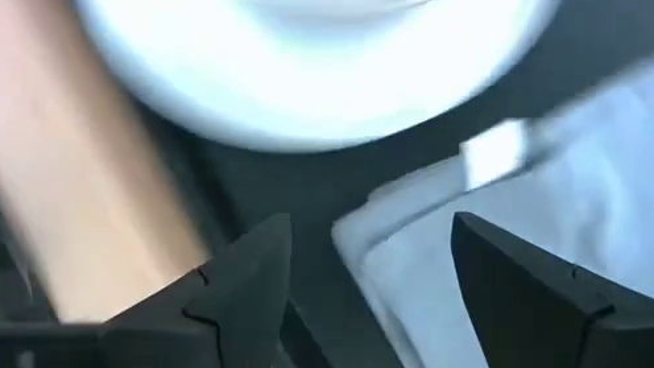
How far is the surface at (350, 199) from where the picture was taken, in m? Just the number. 0.233
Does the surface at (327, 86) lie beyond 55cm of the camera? No
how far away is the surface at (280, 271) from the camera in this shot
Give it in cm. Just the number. 9.1
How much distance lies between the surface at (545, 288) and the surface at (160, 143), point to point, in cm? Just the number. 22.2
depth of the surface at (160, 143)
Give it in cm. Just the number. 24.4
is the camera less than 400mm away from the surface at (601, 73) Yes
